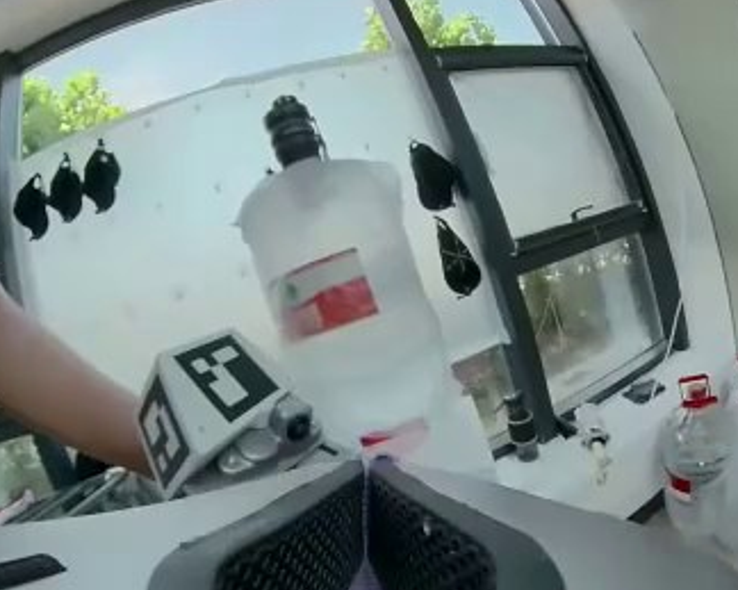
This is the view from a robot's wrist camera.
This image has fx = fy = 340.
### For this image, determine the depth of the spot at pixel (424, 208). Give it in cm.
Roughly 120.6 cm.

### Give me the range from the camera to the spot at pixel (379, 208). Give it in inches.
I'd estimate 20.1 in.

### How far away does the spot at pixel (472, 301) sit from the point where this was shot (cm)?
The camera is 121.6 cm from the spot at pixel (472, 301).

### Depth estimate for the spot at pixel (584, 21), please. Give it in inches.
Around 49.4 in.

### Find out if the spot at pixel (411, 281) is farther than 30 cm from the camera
yes

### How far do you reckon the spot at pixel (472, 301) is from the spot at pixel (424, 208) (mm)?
I get 379 mm.

